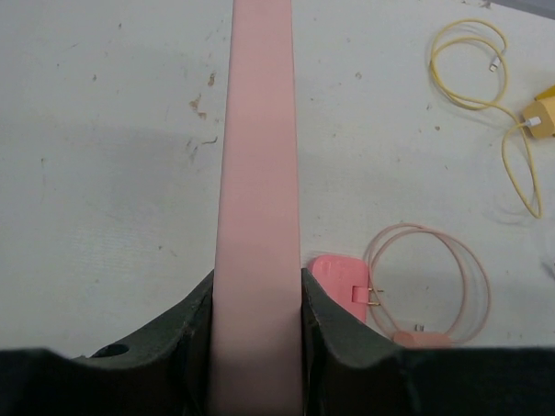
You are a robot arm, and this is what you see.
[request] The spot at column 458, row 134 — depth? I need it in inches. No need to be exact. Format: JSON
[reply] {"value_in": 16}
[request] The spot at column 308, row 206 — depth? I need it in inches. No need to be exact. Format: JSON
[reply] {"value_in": 14}
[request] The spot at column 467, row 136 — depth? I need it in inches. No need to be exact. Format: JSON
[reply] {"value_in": 16}
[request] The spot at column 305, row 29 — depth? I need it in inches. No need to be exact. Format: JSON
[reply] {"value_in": 16}
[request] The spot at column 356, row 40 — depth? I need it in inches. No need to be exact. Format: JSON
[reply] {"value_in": 16}
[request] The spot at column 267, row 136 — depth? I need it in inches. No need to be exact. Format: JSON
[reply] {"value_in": 5}
